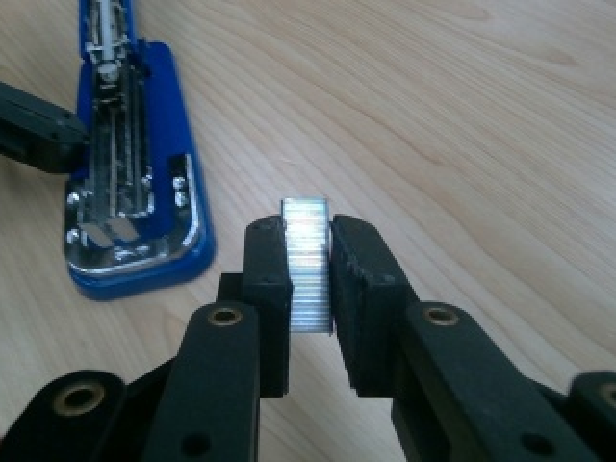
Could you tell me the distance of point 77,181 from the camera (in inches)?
6.39

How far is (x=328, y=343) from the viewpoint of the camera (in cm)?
14.8

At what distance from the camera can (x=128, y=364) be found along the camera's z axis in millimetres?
144

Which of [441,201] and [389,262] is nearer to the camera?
[389,262]

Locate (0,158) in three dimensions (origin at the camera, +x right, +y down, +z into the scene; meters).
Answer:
(-0.150, -0.035, 0.191)

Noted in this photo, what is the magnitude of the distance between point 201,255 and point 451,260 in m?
0.095

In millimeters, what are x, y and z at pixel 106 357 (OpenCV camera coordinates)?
(-73, 46, 146)

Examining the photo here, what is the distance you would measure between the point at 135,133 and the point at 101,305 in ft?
0.229

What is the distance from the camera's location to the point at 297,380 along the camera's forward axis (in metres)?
0.142

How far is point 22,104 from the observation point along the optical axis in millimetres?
149

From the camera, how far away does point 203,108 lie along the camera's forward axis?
20.3cm

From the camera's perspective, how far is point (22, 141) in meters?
0.151

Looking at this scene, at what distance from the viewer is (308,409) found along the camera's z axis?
5.40 inches

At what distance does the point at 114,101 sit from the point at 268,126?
0.225 feet

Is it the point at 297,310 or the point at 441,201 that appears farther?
the point at 441,201

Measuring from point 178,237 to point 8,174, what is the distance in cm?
10.4

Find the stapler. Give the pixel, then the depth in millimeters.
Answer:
[128, 174], 154 millimeters

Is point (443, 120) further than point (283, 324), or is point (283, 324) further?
point (443, 120)
